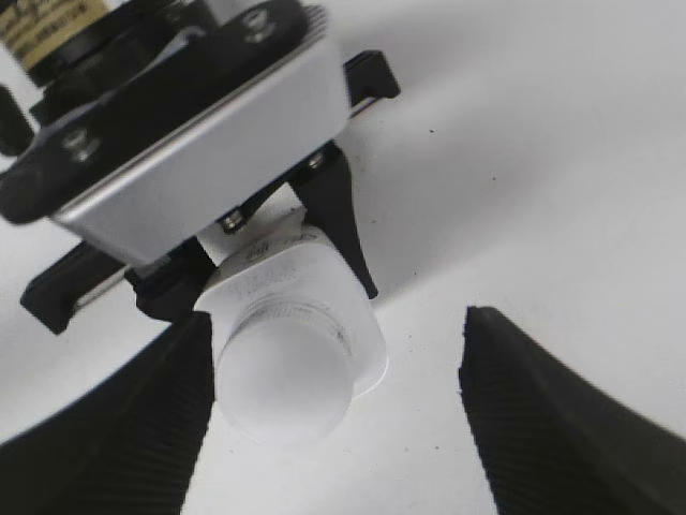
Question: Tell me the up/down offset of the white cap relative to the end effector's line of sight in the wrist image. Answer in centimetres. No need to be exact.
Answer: down: 2 cm

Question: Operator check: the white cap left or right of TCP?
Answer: left

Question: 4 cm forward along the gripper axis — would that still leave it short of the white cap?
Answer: no

